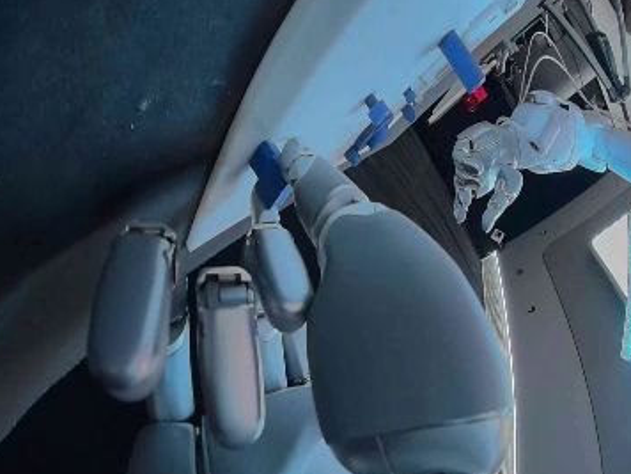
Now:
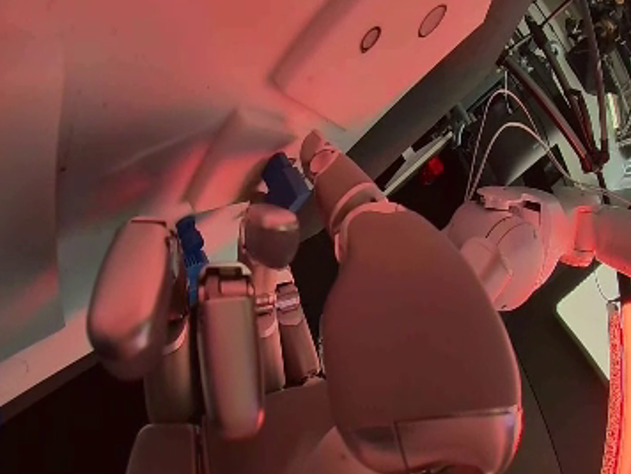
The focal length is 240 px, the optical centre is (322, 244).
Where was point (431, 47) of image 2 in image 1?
[505, 15]
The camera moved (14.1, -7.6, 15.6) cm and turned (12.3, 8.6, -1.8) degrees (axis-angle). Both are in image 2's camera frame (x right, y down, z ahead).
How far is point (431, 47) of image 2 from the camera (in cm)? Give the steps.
Match in image 1: (505, 15)
Lens distortion: too large to triangulate
Depth ≈ 13.7 cm
